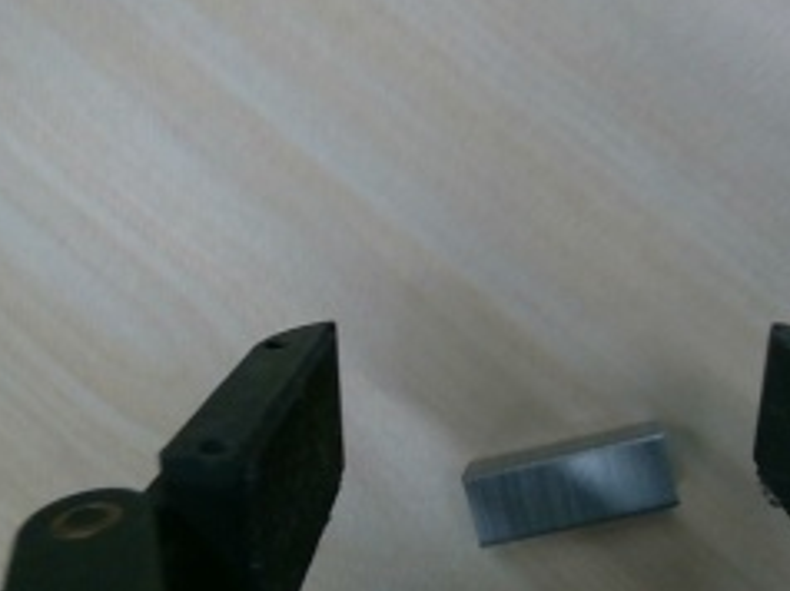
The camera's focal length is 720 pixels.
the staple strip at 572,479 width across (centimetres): 1.4
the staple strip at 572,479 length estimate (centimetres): 3.5
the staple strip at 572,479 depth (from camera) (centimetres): 11.9
